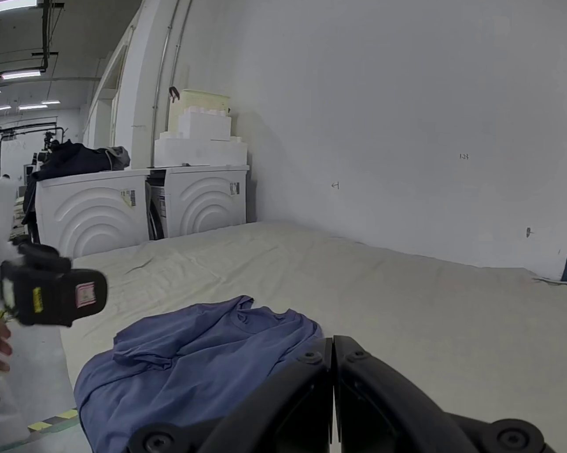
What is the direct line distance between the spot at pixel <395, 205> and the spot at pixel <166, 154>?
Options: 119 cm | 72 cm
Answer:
119 cm
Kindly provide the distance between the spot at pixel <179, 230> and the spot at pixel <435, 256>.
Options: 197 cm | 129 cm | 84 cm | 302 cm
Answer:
129 cm
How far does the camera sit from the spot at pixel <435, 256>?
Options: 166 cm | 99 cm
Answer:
99 cm
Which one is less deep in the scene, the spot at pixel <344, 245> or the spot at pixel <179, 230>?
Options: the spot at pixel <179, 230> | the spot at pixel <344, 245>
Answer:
the spot at pixel <344, 245>
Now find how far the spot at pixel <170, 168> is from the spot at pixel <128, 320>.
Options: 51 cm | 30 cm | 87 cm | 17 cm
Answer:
87 cm
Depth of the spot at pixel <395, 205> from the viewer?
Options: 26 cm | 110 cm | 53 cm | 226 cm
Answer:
110 cm
